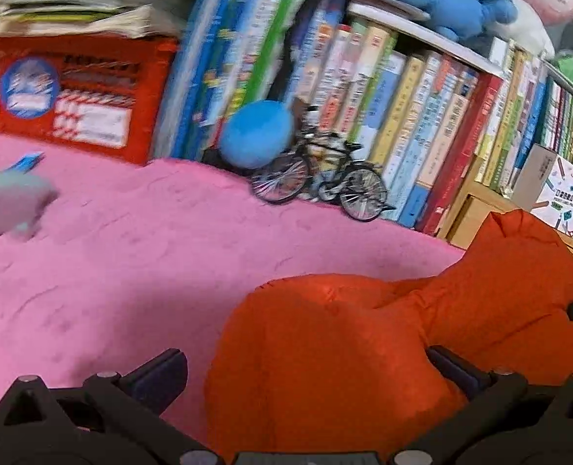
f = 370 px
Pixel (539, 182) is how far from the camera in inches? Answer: 15.5 inches.
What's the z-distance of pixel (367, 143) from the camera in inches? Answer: 16.7 inches.
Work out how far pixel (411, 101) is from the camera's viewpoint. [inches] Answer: 15.8 inches.
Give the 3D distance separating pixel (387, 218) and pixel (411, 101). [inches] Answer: 5.9 inches.
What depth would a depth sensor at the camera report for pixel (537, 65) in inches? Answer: 15.0 inches.
